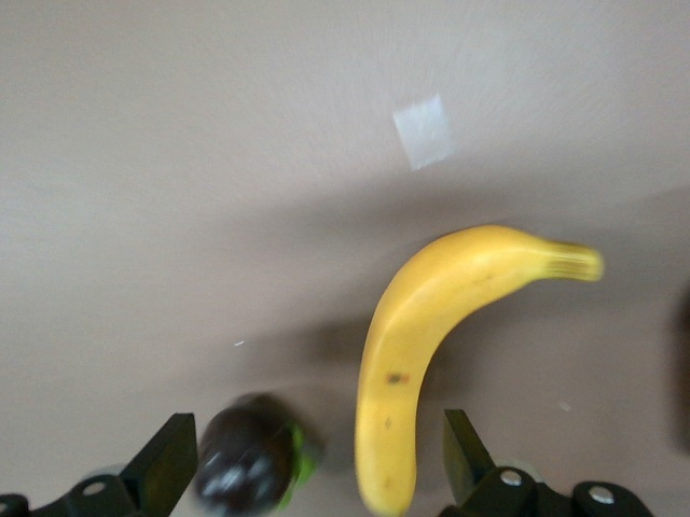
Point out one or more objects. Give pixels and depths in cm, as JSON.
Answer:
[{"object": "dark purple fruit", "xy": [247, 464], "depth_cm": 22.2}]

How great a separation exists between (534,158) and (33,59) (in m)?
0.28

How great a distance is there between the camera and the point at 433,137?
21.2cm

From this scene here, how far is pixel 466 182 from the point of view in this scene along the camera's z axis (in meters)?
0.21

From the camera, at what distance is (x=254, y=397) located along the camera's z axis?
268mm

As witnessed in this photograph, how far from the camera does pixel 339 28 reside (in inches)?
8.05

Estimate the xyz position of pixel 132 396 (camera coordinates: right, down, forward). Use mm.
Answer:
(-147, 91, 283)

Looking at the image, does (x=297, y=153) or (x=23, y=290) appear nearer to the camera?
(x=297, y=153)

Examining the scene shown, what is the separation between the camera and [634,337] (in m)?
0.22

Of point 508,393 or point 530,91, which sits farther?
point 508,393

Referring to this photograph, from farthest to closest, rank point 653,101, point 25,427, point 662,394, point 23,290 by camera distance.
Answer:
point 25,427 → point 23,290 → point 662,394 → point 653,101

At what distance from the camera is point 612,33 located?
18.9 cm

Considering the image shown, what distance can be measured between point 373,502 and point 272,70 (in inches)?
9.52

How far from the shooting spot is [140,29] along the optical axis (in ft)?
0.71

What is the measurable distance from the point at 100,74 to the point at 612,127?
0.27m

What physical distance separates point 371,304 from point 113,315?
16.7 cm

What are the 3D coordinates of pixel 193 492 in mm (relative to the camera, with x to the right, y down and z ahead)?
(-87, 129, 232)

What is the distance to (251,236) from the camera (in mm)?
240
